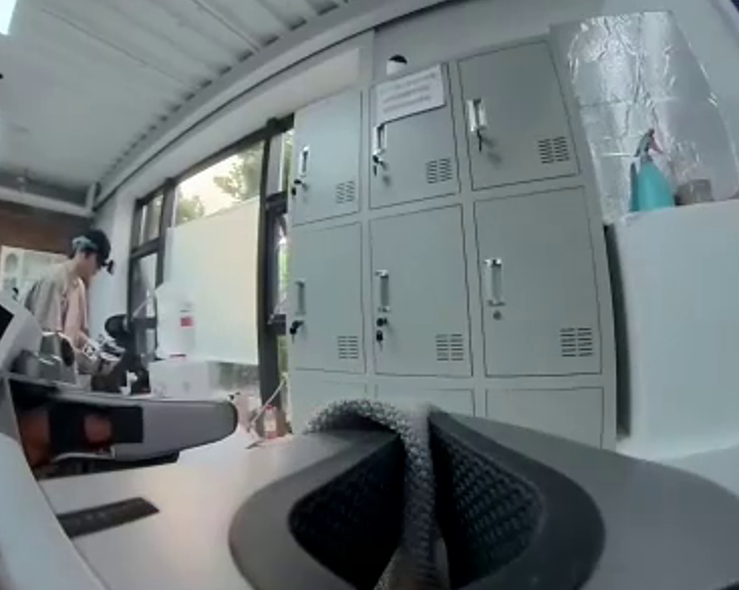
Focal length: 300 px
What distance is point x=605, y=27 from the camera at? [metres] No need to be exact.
Looks like 0.55 m.

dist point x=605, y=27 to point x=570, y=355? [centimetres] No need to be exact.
They're about 101 cm apart.

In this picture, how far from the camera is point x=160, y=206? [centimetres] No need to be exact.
Looks like 310 cm.

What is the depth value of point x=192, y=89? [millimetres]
It's roughly 2105 mm from the lens.

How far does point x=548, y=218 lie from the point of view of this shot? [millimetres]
Roughly 593 mm from the viewpoint.

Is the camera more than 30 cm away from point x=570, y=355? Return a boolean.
true

